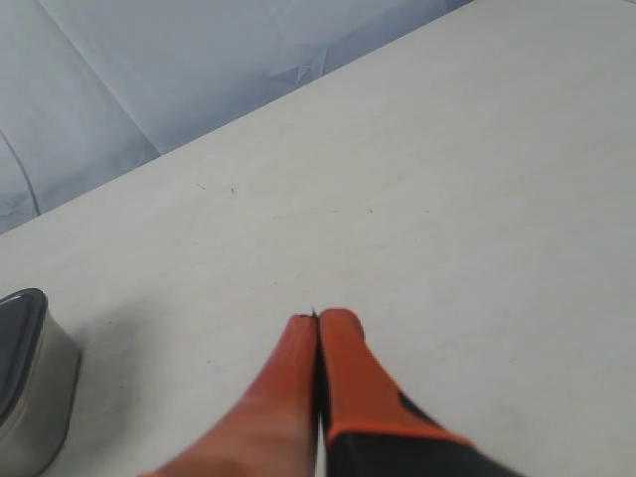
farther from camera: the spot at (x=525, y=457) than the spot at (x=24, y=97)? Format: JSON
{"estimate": false}
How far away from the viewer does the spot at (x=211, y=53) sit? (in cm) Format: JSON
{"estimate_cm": 62.1}
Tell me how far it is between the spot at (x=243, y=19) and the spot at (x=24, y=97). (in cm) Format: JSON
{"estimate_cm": 28.8}
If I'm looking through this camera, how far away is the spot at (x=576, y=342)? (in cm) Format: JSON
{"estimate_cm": 25.9}
